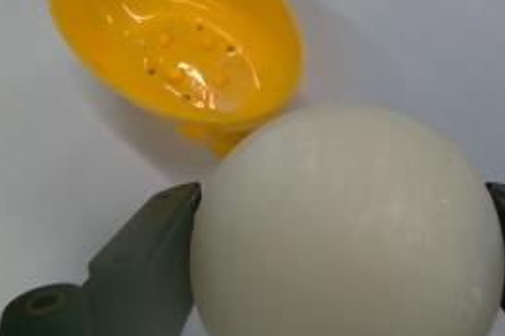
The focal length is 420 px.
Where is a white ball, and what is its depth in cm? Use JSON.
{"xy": [348, 242], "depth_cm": 6.8}
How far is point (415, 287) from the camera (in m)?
0.067
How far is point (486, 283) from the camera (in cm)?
7.2
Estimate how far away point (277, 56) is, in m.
0.177
